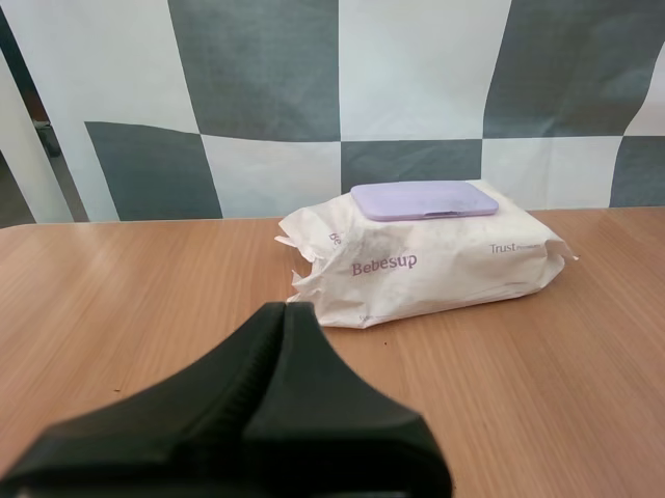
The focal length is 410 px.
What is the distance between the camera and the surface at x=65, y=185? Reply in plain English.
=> The camera is 479 millimeters from the surface at x=65, y=185.
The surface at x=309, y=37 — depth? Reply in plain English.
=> 386 millimeters, roughly.
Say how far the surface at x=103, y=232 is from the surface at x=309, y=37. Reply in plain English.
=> About 291 millimeters.
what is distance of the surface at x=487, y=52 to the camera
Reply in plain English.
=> Roughly 386 millimeters.
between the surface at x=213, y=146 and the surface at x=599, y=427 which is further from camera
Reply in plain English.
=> It's the surface at x=213, y=146.
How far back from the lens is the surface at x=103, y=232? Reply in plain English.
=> Around 423 millimeters.
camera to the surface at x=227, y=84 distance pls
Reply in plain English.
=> Somewhere near 401 millimeters.
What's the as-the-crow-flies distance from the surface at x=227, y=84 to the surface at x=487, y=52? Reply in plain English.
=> ~256 millimeters
